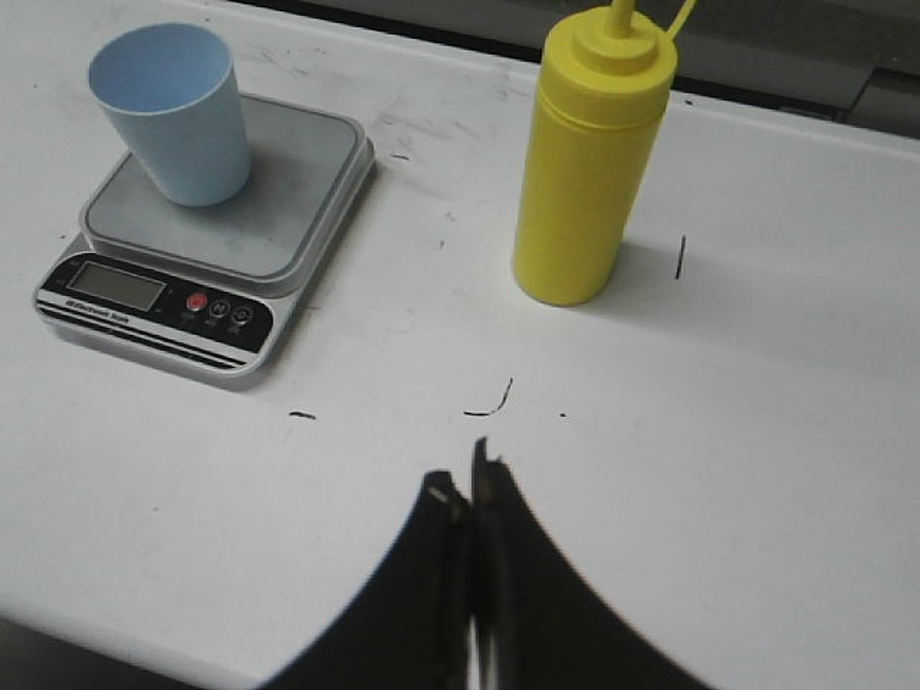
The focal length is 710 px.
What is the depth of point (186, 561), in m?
0.357
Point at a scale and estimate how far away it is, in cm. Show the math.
Pixel: (187, 291)
Opposite edges: (111, 173), (308, 286)
Apparent size = sqrt((308 - 111)^2 + (286 - 173)^2) = 227 px
True size ≈ 14.7 cm
Distance = focal length * true size / apparent size = 710 * 14.7 / 227 = 46.0 cm
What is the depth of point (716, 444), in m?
0.398
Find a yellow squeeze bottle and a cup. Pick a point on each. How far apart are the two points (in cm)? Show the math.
Yellow squeeze bottle: pixel (608, 68), depth ≈ 31.1 cm
Cup: pixel (164, 79), depth ≈ 40.9 cm
Difference in the image plane ≈ 23.6 cm
Depth difference = 40.9 - 31.1 = 9.8 cm
Distance = sqrt(difference in the image plane^2 + depth difference^2) = sqrt(23.6^2 + 9.8^2) = 25.6 cm
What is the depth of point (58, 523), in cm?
36.6
